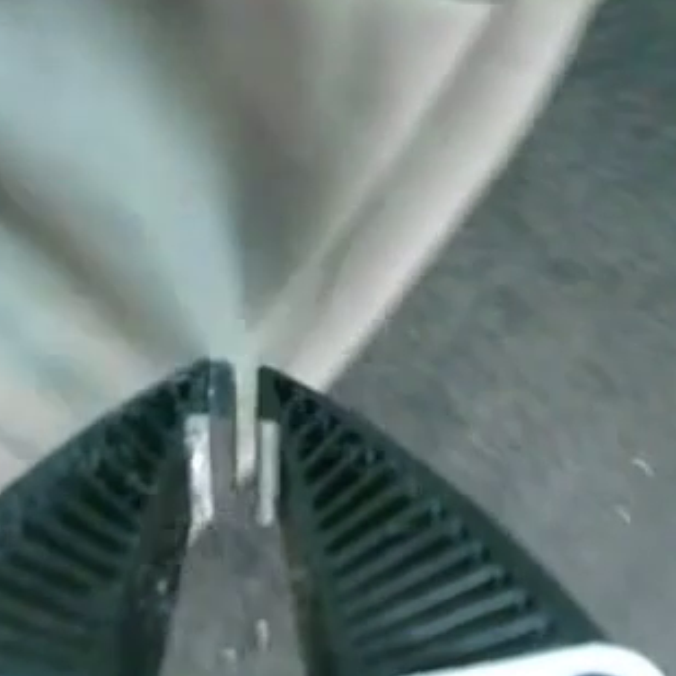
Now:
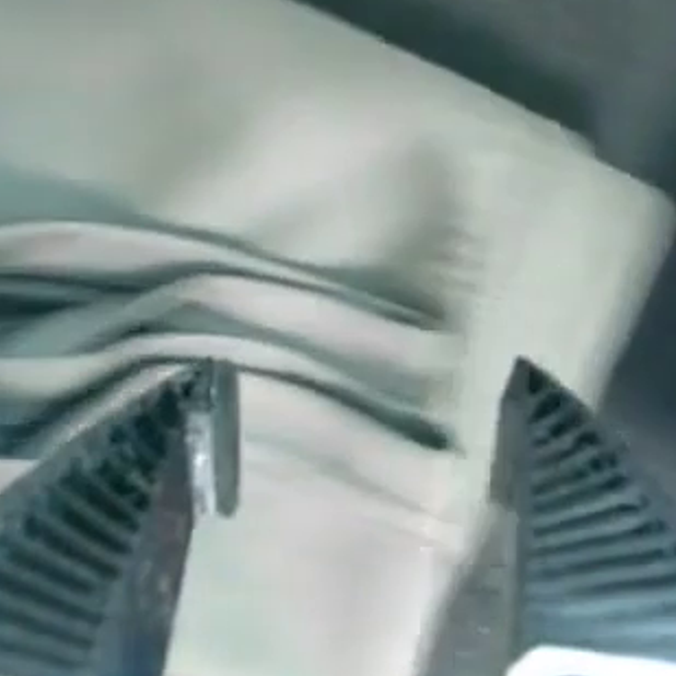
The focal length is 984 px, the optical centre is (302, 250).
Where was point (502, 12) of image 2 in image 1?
out of view
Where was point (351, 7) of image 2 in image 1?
out of view
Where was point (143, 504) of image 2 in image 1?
on the gripper
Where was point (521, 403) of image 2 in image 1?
on the gripper
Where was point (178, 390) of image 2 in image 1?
on the gripper
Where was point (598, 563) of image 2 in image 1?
on the gripper
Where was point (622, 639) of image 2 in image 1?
on the gripper
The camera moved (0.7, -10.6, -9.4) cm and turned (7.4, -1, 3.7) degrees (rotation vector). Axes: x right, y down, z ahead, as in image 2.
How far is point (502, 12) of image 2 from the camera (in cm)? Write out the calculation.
Same point in image 1: out of view, so can't triangulate
Depth ≈ 19.1 cm
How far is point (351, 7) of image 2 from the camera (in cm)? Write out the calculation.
Same point in image 1: out of view, so can't triangulate
Depth ≈ 19.0 cm
